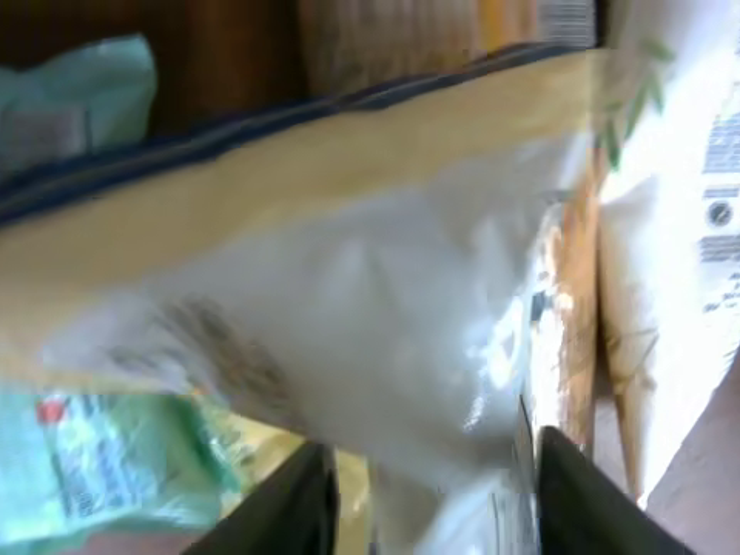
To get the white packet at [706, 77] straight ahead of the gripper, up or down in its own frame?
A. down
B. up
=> B
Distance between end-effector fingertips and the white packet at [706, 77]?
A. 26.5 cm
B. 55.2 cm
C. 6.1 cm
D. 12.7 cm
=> D
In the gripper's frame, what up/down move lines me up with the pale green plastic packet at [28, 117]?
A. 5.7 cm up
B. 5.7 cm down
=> A
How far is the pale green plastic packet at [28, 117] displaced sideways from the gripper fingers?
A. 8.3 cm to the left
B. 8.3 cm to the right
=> A
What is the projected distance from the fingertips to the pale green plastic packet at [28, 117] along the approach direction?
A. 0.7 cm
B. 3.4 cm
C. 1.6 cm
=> B
